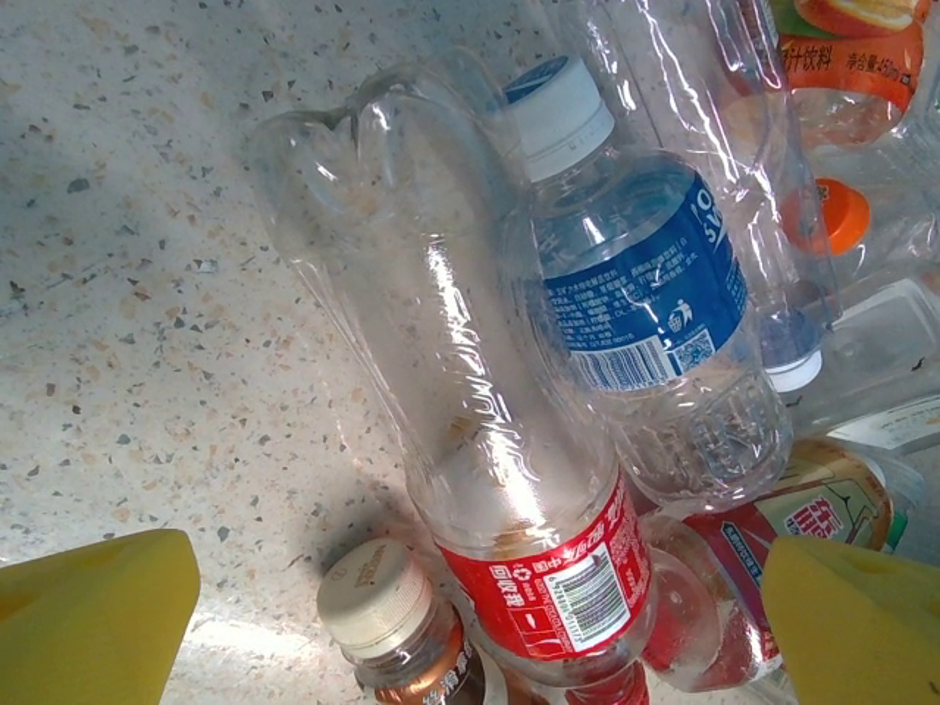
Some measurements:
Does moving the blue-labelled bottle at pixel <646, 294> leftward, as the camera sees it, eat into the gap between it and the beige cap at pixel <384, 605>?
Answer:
Yes.
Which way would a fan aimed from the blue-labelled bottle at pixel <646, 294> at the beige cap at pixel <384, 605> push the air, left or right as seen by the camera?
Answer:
Left.
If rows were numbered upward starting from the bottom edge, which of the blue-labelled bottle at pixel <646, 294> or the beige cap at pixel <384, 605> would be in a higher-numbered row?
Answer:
The blue-labelled bottle.
